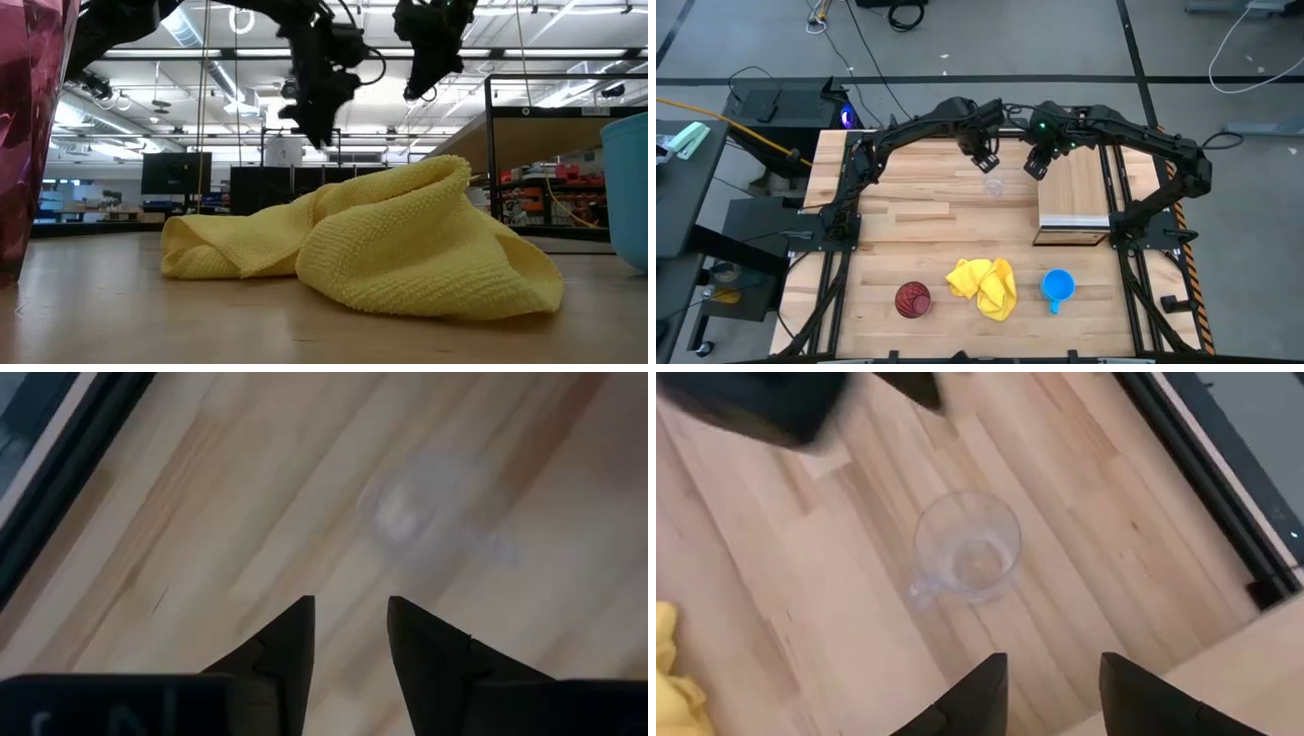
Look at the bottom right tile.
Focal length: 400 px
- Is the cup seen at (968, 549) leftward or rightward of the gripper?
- left
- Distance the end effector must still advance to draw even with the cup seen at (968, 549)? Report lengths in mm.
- 253 mm
